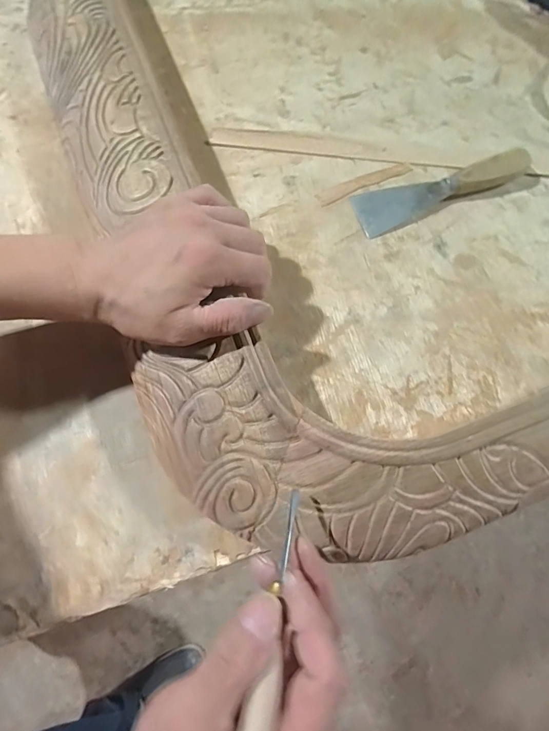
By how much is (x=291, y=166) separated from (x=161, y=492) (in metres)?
0.308

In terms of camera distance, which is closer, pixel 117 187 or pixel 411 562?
pixel 117 187

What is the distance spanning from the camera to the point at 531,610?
1.068 metres

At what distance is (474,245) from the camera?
14.43 inches

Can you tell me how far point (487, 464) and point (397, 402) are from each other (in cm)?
7.5

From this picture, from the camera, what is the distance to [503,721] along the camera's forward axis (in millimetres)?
1015

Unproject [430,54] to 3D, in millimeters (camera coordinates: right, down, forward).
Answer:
(169, -338, 445)

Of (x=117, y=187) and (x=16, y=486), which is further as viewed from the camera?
(x=117, y=187)

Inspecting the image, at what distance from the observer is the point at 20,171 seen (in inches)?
14.82

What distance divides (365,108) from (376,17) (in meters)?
0.138

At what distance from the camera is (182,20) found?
44.6 centimetres

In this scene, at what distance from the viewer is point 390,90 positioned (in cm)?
42.2

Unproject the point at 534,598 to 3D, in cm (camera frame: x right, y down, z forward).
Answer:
(67.9, 60.9, 107.2)

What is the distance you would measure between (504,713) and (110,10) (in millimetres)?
1534

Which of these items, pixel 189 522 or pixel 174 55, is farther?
pixel 174 55

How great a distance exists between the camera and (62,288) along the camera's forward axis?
254mm

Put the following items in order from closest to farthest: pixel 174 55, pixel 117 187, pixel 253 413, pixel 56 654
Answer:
pixel 253 413 → pixel 117 187 → pixel 174 55 → pixel 56 654

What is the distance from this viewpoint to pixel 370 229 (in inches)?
14.43

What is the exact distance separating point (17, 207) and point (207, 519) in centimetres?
31.7

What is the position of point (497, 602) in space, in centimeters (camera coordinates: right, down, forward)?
(57.8, 61.4, 106.4)

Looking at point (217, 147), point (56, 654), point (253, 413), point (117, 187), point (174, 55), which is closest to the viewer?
point (253, 413)

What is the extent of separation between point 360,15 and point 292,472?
505mm

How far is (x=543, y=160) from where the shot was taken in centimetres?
40.2
